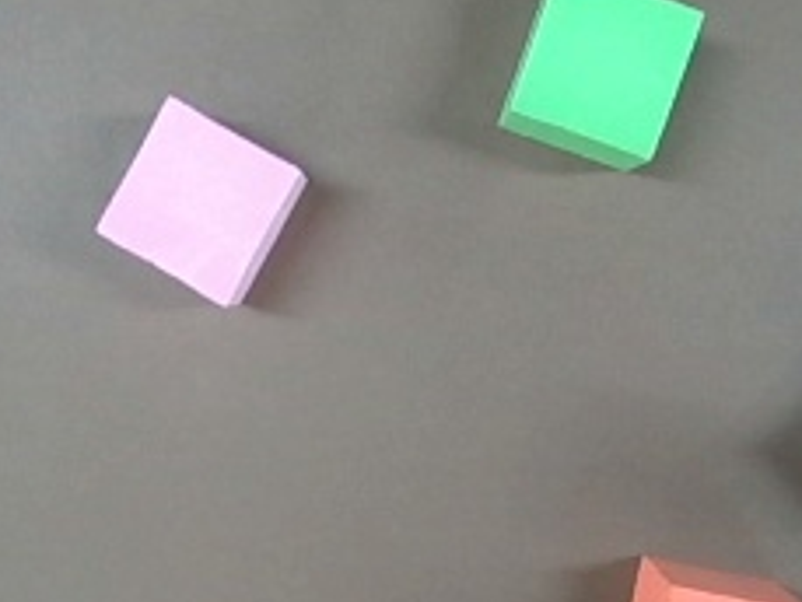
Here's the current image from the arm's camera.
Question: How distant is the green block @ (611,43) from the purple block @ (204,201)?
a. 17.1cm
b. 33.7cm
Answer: a. 17.1cm

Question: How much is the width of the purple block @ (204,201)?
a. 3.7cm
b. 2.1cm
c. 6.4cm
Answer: c. 6.4cm

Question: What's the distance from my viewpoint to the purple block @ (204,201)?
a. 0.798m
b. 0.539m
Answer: b. 0.539m

